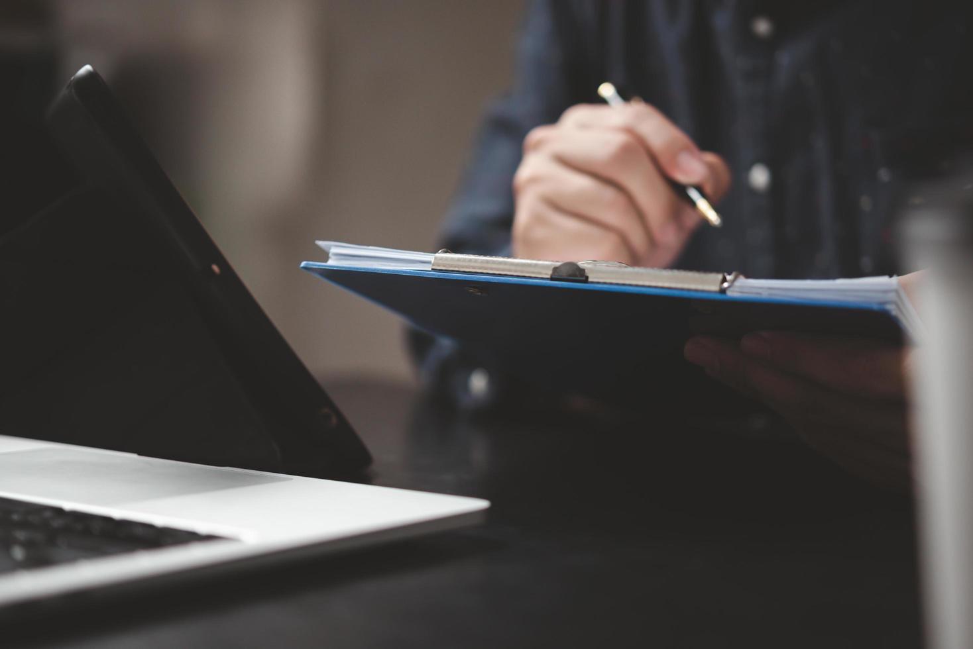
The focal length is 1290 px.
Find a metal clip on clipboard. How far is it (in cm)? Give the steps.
Pixel: (586, 273)
Edge pixels: (432, 261), (733, 282)
Apparent size = sqrt((733 - 432)^2 + (282 - 261)^2) = 302 px
True size ≈ 9.8 cm
Distance from the camera = focal length * true size / apparent size = 1290 * 9.8 / 302 = 41.9 cm
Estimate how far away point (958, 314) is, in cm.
28.8
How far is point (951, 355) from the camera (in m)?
0.289
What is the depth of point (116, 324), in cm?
50.0
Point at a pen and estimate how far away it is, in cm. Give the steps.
Pixel: (676, 187)
Edge pixels: (602, 83), (719, 226)
Apparent size = sqrt((719 - 602)^2 + (226 - 83)^2) = 185 px
True size ≈ 9.7 cm
Distance from the camera = focal length * true size / apparent size = 1290 * 9.7 / 185 = 67.6 cm
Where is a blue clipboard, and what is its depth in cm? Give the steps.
Pixel: (592, 324)
Edge pixels: (301, 266), (899, 339)
Apparent size = sqrt((899 - 301)^2 + (339 - 266)^2) = 602 px
True size ≈ 23.0 cm
Distance from the camera = focal length * true size / apparent size = 1290 * 23.0 / 602 = 49.3 cm
